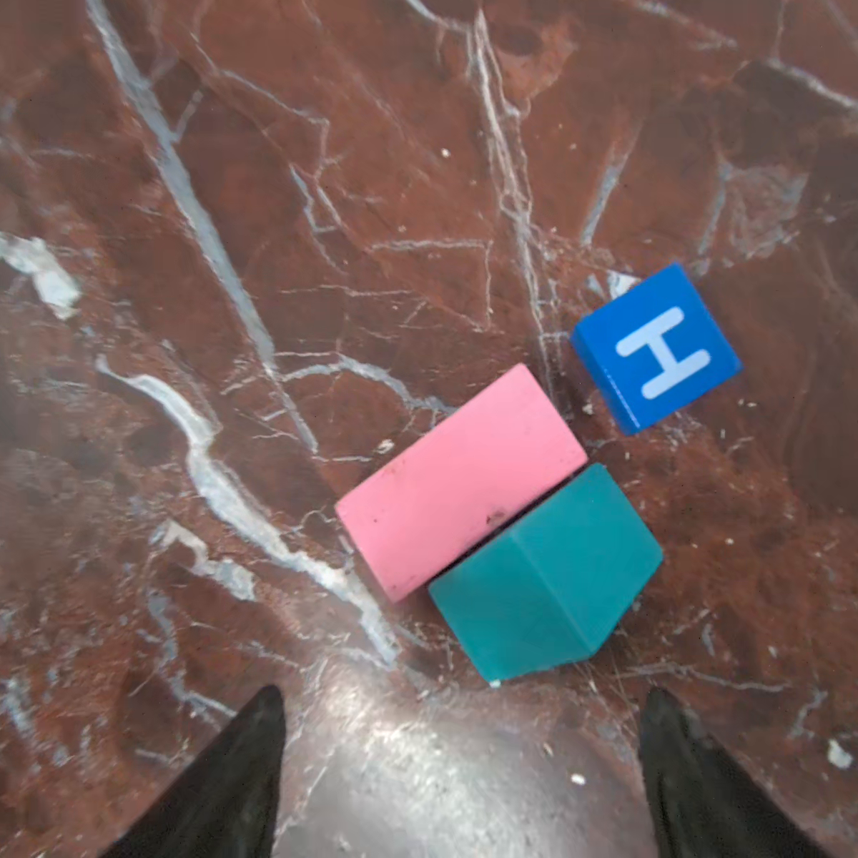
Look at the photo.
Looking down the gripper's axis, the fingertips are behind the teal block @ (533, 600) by 2 cm.
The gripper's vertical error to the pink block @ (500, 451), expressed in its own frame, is 3 cm up.
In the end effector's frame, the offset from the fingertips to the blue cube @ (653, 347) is 5 cm to the right, 5 cm up and 5 cm forward.
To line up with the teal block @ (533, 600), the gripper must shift right.
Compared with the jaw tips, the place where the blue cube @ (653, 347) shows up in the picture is higher.
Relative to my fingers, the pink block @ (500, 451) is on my right.
